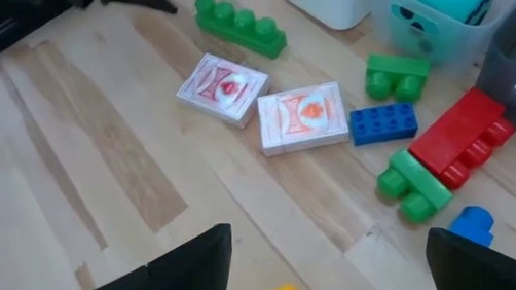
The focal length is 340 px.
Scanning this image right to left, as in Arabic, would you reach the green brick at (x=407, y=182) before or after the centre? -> before
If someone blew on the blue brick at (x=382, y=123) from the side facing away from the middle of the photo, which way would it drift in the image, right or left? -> left
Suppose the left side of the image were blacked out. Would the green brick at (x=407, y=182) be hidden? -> no
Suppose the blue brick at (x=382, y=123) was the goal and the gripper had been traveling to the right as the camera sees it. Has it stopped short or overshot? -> stopped short
